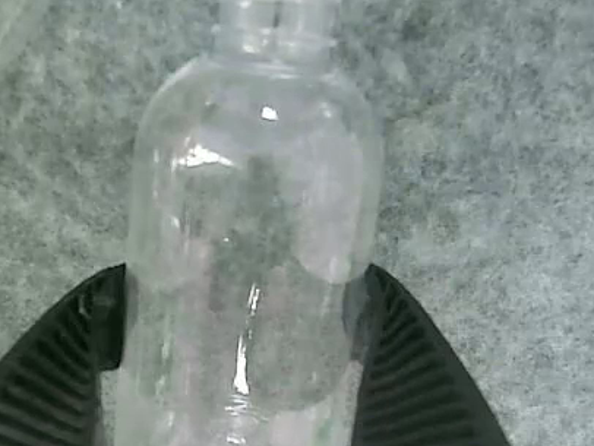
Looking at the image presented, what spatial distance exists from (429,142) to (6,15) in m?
0.08

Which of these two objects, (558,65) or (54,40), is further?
(558,65)

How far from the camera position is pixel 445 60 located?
0.13 metres

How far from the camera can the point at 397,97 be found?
0.420 feet

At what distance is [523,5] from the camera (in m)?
0.13

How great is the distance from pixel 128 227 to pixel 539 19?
89 millimetres

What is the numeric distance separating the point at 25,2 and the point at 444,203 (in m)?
0.09

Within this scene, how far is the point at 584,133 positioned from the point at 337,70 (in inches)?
2.17

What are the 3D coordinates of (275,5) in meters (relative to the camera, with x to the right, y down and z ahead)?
(-0.004, -0.039, 0.117)

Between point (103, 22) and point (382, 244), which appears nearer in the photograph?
point (103, 22)

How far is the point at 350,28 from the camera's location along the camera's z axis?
122mm

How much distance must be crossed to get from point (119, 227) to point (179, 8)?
0.139ft

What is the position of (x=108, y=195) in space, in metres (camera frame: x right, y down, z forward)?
(-0.036, -0.005, 0.123)

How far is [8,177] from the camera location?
118 mm

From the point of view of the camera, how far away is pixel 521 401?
0.512 feet

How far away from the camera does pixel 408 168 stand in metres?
0.13

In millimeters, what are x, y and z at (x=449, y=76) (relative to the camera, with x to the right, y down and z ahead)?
(30, -29, 129)

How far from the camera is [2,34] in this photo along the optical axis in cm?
11.0

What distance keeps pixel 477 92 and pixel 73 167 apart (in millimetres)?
79

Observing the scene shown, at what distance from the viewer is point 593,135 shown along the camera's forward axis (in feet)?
0.46
